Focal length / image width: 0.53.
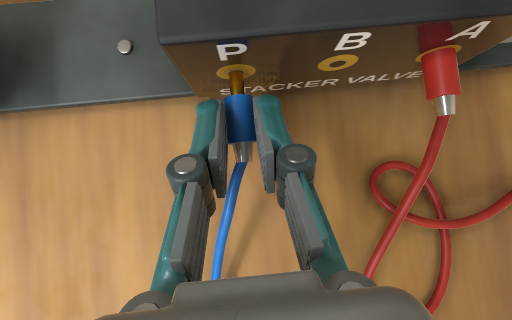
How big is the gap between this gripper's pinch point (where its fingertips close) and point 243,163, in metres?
0.017

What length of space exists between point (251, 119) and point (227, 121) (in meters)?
0.012

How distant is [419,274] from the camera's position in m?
0.194

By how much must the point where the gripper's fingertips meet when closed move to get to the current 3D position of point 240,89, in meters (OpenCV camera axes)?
(-0.001, -0.025, 0.011)

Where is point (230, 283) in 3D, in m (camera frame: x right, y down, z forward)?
(-0.006, 0.027, 0.061)

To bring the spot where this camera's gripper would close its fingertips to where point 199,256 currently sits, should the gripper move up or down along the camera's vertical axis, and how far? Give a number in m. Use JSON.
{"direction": "down", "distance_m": 0.044}

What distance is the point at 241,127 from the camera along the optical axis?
0.141 metres

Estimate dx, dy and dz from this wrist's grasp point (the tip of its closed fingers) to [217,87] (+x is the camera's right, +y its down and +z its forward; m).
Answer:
(-0.016, -0.032, 0.036)

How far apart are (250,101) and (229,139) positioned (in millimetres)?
22

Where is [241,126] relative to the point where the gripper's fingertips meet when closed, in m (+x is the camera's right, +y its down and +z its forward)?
(0.000, -0.005, 0.005)

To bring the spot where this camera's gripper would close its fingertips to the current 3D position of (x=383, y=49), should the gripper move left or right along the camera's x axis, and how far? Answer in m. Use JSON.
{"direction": "right", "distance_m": 0.071}

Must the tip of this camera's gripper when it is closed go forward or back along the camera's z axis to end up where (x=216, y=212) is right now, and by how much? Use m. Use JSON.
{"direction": "forward", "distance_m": 0.060}

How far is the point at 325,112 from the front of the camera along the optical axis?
200 mm

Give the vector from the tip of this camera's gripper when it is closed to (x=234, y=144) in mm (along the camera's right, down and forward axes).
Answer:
(-4, 4, 9)

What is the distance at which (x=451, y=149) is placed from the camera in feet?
0.656

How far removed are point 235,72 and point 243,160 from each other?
4.6 cm

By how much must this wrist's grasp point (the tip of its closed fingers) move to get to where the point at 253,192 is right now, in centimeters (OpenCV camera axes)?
(0.5, 3.5, 6.1)

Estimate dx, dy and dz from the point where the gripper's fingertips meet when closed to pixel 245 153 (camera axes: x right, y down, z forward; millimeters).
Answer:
(2, 9, 8)

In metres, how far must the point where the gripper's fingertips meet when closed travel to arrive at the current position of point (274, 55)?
0.041

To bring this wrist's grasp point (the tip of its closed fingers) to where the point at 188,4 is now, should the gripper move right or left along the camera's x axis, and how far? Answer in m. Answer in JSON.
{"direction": "left", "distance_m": 0.020}
